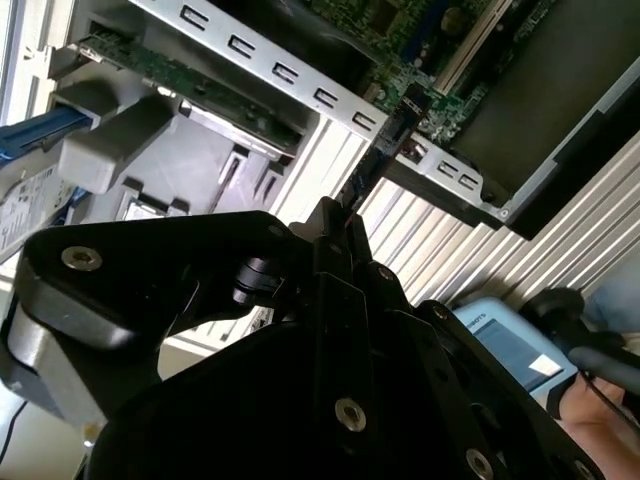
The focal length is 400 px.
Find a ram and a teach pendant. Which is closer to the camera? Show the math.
Ram: pixel (372, 168), depth ≈ 14.8 cm
Teach pendant: pixel (509, 345), depth ≈ 48.2 cm
Comparison: 14.8 < 48.2
Closer to the camera: ram
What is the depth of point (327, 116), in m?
0.193
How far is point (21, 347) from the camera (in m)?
0.071
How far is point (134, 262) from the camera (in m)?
0.077
